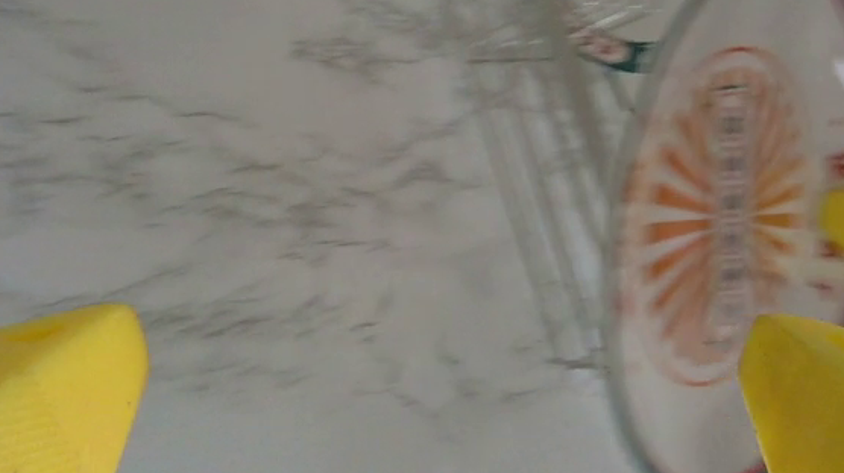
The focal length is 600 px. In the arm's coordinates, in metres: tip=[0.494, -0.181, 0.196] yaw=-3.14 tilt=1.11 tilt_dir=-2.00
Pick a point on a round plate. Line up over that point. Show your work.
Round plate: at (759, 99)
Going straight down, the gripper lands at: (134, 386)
Gap right in the image ≈ 0.133 m
Gap up in the image ≈ 0.093 m
Image right, in the arm's axes = (cos(yaw), sin(yaw)) = (cos(-3.14), sin(-3.14)) = (-1.000, -0.002)
Image up, in the arm's axes = (-sin(yaw), cos(yaw)) = (0.002, -1.000)
Move = gap right × image right + gap up × image up = 0.133 × (-1.000, -0.002) + 0.093 × (0.002, -1.000) = (-0.133, -0.093) m
Goal = tip + move = (0.494, -0.181) + (-0.133, -0.093) = (0.361, -0.274) m
Distance to move = √((-0.133)² + (-0.093)²) = 0.162 m
Lined up to begin with (within 0.02 m)? 0.162 ≥ 0.02, so no
